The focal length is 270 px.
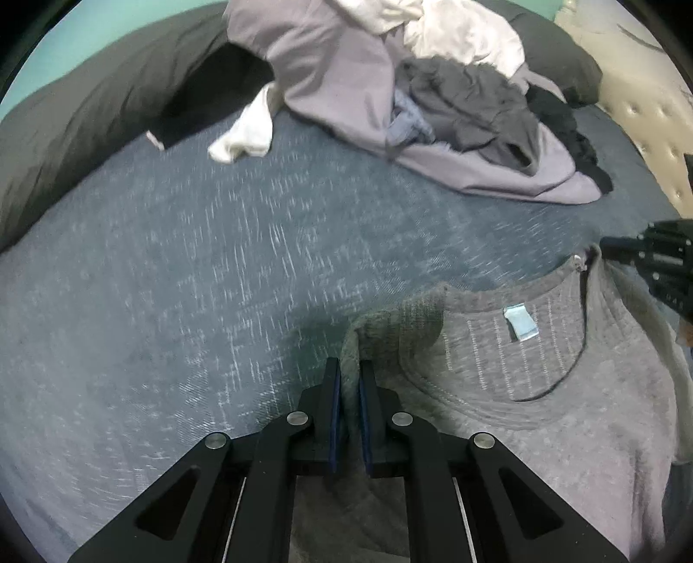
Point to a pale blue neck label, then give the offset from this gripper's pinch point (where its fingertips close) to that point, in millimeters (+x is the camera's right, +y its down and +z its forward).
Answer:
[522, 322], offset (114, -17, 17)

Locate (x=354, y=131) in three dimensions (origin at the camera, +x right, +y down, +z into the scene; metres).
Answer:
(0.006, -0.153, 0.218)

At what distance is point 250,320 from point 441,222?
0.521 ft

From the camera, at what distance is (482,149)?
22.4cm

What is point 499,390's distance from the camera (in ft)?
0.428

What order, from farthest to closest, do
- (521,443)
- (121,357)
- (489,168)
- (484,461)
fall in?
(489,168)
(121,357)
(521,443)
(484,461)

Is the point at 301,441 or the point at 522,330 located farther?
the point at 522,330

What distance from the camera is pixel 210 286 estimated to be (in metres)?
0.166

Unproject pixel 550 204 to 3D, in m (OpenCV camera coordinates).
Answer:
(0.230, -0.104, 0.227)

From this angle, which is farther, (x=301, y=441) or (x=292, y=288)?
(x=292, y=288)

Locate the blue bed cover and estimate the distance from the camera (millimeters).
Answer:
[195, 281], 167 millimeters

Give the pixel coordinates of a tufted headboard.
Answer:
(641, 108)

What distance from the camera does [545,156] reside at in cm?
22.2

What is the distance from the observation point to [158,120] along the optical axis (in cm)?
21.8

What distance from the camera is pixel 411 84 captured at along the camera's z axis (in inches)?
8.06

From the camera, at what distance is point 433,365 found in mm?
133

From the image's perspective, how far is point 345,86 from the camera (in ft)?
0.744

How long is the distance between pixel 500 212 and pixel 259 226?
0.687 ft

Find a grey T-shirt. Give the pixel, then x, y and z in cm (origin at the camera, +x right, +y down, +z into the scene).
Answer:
[541, 424], at (12.1, 8.1, 11.9)

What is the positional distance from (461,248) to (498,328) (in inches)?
2.81

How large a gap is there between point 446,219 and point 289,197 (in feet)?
0.422
